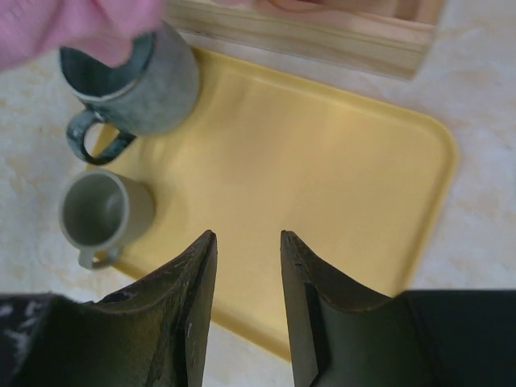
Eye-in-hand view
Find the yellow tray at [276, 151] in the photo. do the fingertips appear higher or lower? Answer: The fingertips are lower in the photo.
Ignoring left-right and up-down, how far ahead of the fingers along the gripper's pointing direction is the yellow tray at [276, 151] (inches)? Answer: 5.1 in.
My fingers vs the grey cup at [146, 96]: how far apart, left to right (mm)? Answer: 78 mm to the left, roughly.
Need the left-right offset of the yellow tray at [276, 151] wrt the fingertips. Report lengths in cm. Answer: Close to 2.1 cm to the right.
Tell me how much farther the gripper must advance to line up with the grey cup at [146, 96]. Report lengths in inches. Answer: Around 4.9 in forward.
